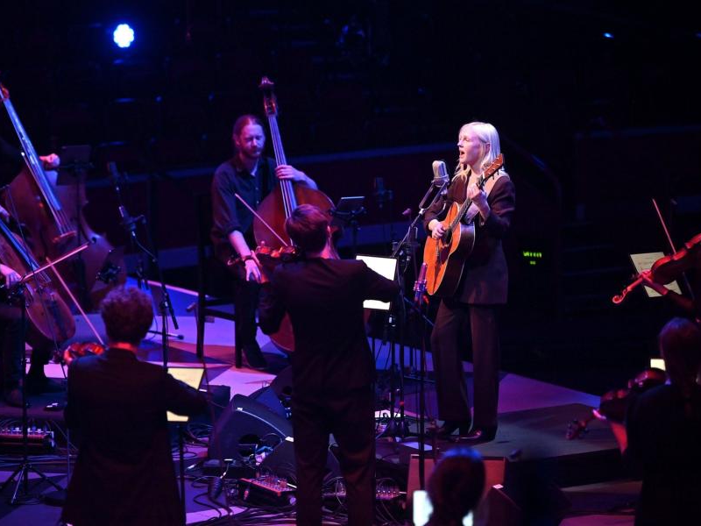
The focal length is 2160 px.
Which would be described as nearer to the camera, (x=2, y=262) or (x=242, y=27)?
(x=2, y=262)

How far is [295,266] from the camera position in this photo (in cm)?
846

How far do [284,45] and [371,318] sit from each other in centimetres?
989

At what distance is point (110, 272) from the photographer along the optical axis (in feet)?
45.4

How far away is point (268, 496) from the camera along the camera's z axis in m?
10.4

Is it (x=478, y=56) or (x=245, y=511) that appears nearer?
(x=245, y=511)

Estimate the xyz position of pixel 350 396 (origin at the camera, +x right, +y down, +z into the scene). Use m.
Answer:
(0.00, 0.52, 8.40)

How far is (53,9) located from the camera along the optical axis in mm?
22032

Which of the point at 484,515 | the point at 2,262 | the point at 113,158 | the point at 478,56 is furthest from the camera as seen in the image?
the point at 478,56

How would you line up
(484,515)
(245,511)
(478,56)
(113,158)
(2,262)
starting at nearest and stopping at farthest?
1. (484,515)
2. (245,511)
3. (2,262)
4. (113,158)
5. (478,56)

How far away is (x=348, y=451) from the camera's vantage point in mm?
8570

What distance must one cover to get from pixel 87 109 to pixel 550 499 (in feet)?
42.0

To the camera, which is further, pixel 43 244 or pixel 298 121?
pixel 298 121

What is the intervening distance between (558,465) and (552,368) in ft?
17.5

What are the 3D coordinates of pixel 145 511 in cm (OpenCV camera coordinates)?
(-70, 85, 738)

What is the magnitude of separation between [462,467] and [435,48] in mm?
19739

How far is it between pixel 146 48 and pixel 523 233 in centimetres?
516

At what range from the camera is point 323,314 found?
829cm

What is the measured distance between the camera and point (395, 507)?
10.1m

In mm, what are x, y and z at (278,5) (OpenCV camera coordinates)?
(-838, -2981, 25067)

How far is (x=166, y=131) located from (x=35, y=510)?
1203 centimetres

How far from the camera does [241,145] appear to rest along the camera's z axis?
13.9 meters

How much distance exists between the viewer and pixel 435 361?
11060mm
